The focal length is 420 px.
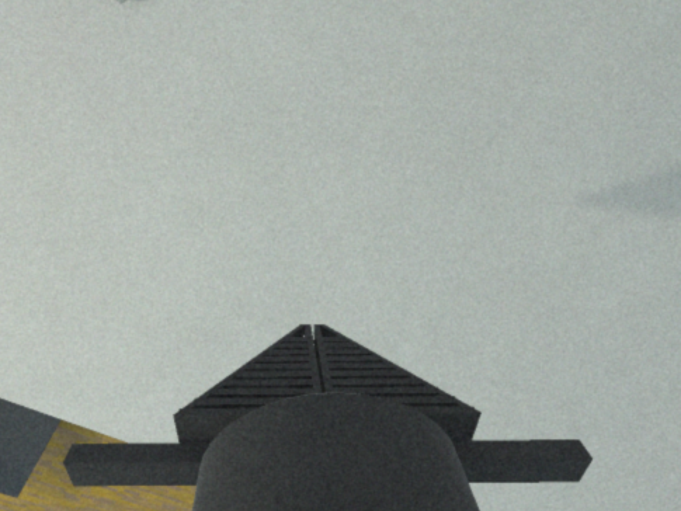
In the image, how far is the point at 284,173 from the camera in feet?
0.67

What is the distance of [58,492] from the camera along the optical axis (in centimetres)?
161.0

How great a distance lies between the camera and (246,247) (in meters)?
0.22

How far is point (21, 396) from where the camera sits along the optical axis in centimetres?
24.4

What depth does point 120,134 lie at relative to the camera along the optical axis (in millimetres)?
181

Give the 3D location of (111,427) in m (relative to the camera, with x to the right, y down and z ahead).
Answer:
(-0.166, 0.122, 0.269)

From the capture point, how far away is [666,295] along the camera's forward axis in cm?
28.4

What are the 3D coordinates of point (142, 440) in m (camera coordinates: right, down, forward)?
(-0.148, 0.134, 0.280)

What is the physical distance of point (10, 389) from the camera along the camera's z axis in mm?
240

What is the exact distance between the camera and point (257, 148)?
0.20 metres

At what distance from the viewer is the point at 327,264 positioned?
234 mm
